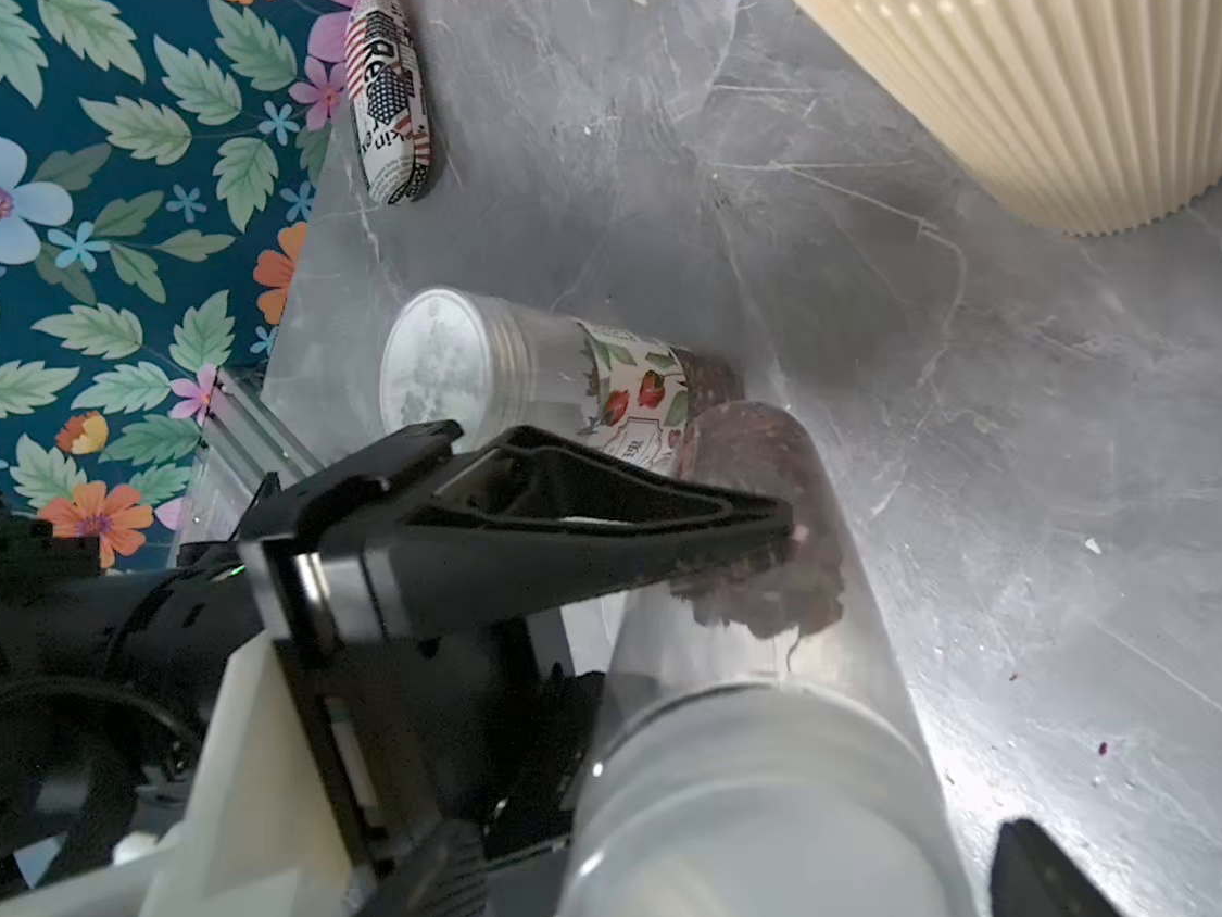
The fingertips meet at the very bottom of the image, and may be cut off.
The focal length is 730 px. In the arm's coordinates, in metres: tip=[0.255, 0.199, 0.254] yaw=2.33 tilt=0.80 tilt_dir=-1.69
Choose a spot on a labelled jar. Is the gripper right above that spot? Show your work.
Labelled jar: at (595, 376)
Where the gripper would land: (1045, 648)
Offset right in the picture: about -0.141 m
Offset up in the picture: about 0.100 m
Picture right, in the arm's axes = (cos(yaw), sin(yaw)) = (cos(2.33), sin(2.33)) = (-0.688, 0.725)
Picture up, in the arm's axes = (-sin(yaw), cos(yaw)) = (-0.725, -0.688)
Move = offset right * picture right + offset up * picture up = -0.141 * (-0.688, 0.725) + 0.100 * (-0.725, -0.688) = (0.025, -0.171) m
Goal = tip + move = (0.255, 0.199) + (0.025, -0.171) = (0.280, 0.028) m
Distance to move = sqrt(0.025^2 + (-0.171)^2) = 0.173 m
Lined up (within 0.02 m)? 0.173 >= 0.02, so no
